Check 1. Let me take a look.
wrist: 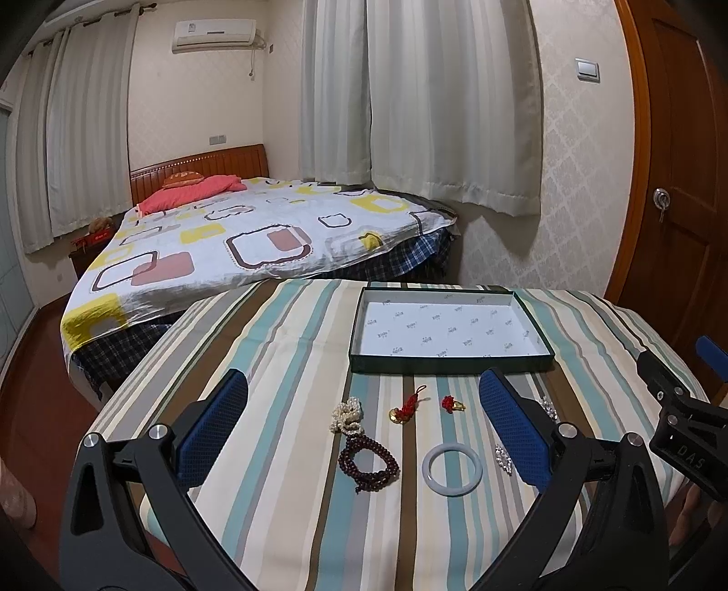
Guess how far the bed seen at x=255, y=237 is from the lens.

847 millimetres

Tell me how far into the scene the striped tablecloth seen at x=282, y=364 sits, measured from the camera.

419 millimetres

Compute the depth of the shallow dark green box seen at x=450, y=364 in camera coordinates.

382 millimetres

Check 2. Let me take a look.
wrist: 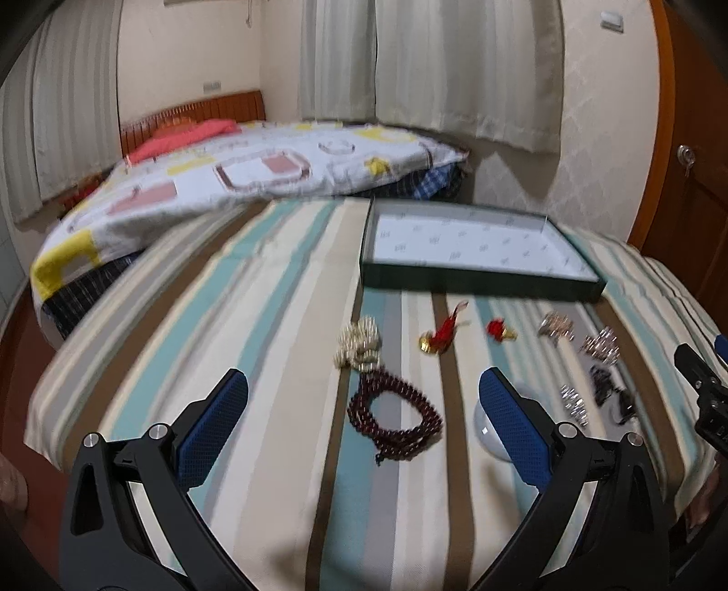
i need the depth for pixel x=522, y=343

240 millimetres

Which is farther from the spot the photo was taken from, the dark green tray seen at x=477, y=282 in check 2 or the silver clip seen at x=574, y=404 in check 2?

The dark green tray

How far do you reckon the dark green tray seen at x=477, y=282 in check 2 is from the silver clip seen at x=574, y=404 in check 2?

172 millimetres

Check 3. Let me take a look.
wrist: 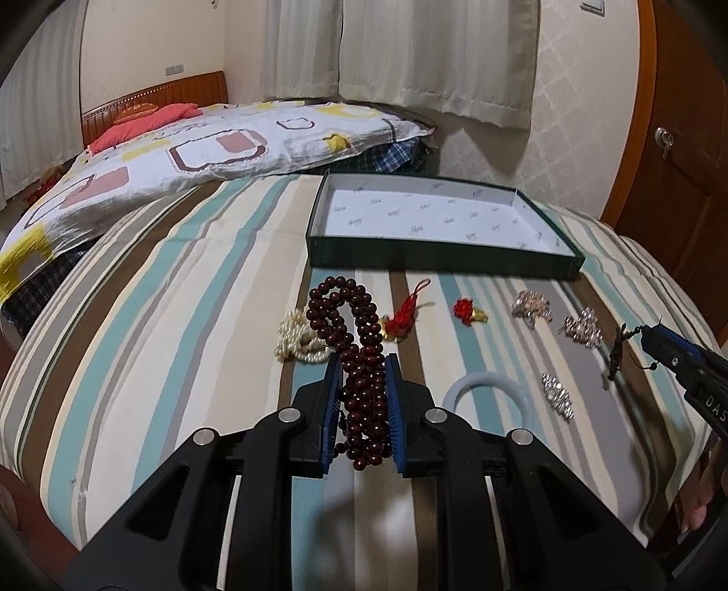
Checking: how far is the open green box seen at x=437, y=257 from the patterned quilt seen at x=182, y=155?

663 millimetres

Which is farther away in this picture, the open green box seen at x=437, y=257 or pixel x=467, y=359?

The open green box seen at x=437, y=257

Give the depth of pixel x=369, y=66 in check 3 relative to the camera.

883 millimetres

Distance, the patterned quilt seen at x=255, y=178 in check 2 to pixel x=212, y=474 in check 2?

680 millimetres

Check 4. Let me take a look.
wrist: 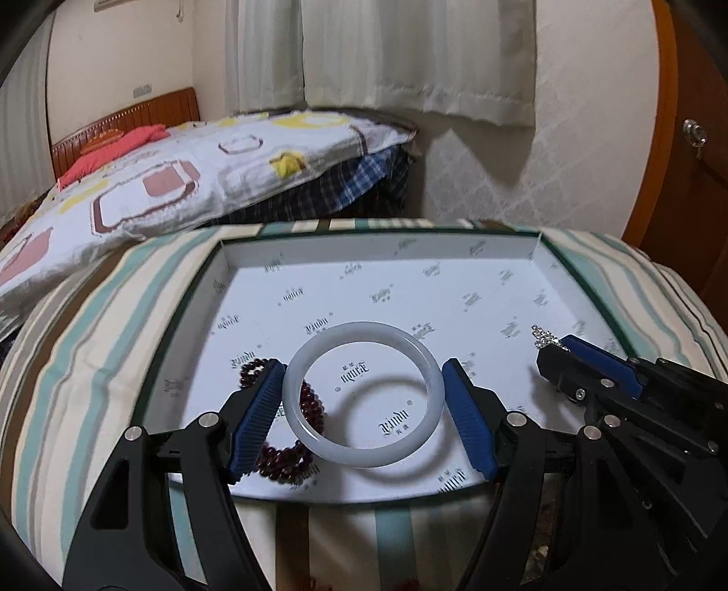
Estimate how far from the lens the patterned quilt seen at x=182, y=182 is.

467 millimetres

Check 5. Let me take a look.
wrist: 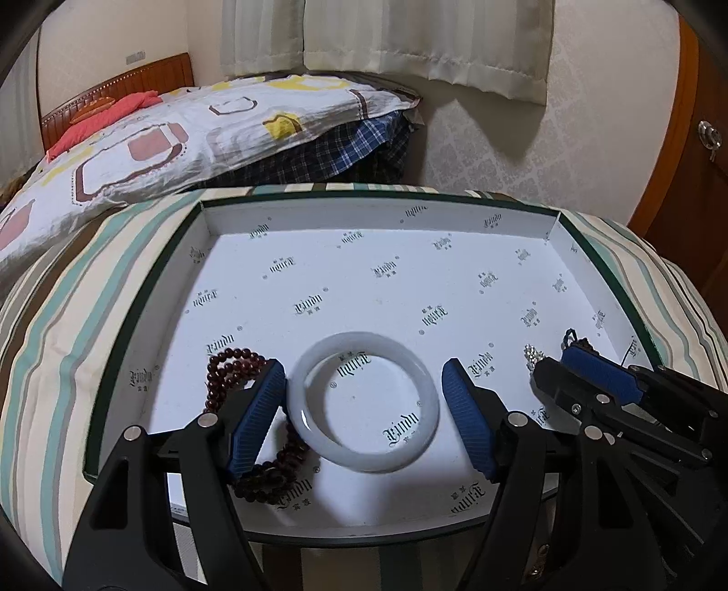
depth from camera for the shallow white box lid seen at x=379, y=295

177 millimetres

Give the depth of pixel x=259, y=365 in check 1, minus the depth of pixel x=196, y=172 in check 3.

-79 millimetres

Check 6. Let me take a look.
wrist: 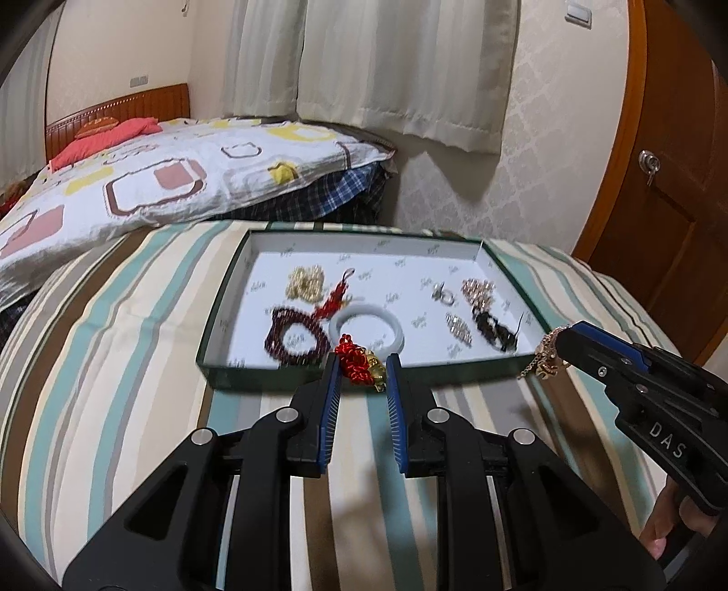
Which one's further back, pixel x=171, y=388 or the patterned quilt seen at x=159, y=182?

The patterned quilt seen at x=159, y=182

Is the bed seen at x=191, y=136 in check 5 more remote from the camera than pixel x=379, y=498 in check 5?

Yes

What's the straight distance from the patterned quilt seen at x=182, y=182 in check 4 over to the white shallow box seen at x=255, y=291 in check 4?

439 millimetres

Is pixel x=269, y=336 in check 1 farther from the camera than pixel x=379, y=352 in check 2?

Yes

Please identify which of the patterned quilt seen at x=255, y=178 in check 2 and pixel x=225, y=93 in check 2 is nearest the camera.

The patterned quilt seen at x=255, y=178 in check 2

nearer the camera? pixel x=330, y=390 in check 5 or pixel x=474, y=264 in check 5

Pixel x=330, y=390 in check 5

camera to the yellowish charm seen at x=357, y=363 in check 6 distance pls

121 millimetres

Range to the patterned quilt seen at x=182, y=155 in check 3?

527 millimetres

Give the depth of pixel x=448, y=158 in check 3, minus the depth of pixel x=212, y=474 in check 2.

852 millimetres

